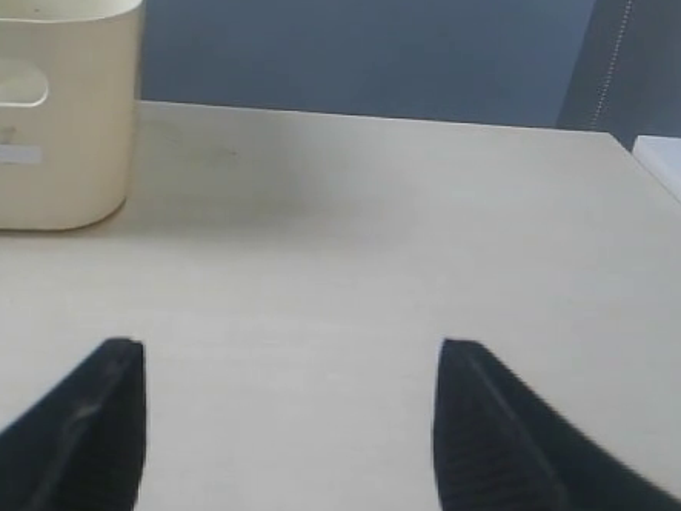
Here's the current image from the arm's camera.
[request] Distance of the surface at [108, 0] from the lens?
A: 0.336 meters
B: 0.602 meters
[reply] B
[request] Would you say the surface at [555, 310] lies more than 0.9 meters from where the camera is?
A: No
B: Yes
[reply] A
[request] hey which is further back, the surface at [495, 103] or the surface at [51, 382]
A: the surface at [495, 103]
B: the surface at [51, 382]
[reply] A
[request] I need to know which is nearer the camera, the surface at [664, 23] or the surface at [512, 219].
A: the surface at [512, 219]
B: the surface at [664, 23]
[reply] A
